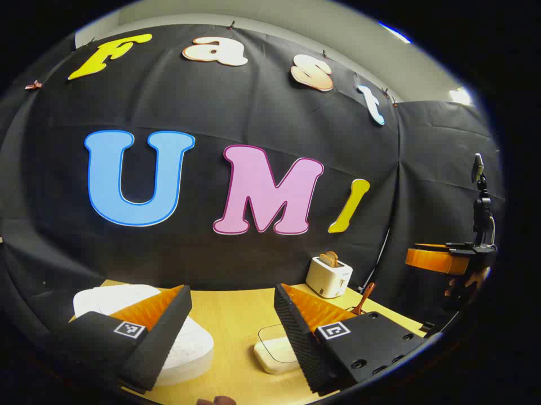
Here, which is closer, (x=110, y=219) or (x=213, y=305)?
(x=110, y=219)

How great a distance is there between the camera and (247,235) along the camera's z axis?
59.6 centimetres

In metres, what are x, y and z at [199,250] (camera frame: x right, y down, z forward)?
(-0.230, 0.182, 0.542)

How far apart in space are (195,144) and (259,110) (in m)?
0.236

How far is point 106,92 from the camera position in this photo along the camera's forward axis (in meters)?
0.267

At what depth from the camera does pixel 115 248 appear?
0.412 metres

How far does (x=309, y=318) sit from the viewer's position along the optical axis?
3.29 inches

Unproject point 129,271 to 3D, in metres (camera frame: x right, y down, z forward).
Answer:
(-0.492, 0.290, 0.455)

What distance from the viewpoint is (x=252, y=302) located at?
0.625 m

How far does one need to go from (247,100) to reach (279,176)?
0.296 meters

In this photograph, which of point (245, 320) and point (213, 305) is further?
point (213, 305)

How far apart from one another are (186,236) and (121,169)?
1.019 feet

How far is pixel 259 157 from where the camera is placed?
530 mm

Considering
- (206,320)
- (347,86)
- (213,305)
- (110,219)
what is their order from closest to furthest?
(110,219) → (206,320) → (213,305) → (347,86)

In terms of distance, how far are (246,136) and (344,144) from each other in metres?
0.379

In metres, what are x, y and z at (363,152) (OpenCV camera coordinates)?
(0.409, -0.240, 0.677)

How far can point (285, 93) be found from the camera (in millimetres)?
523

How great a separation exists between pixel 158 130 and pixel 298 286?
2.999 feet

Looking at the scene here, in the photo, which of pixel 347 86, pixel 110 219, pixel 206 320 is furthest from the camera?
pixel 347 86

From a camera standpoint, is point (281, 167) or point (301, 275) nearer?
point (281, 167)

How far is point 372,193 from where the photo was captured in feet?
2.530

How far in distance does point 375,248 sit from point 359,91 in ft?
2.945

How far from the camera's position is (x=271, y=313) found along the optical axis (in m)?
0.566
